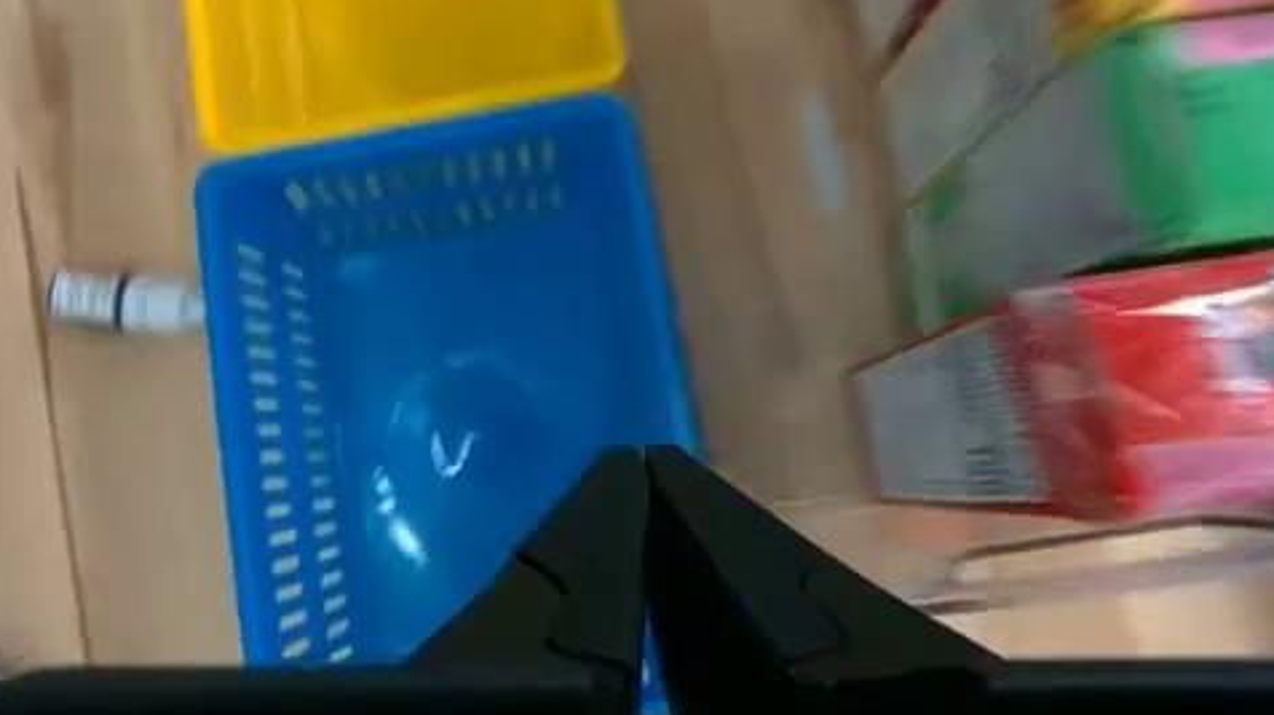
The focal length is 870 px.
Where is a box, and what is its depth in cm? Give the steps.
Pixel: (1203, 386)
Endpoints: (1138, 272), (1177, 515)
Size in pixels = √((1177 - 1138)² + (515 - 272)²) = 246 px
Physical size ≈ 4.0 cm
Distance = focal length · physical size / size in pixels = 870 · 4.0 / 246 = 14.1 cm
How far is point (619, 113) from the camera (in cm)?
22.2
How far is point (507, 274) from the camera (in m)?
0.273
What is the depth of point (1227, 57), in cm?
14.9
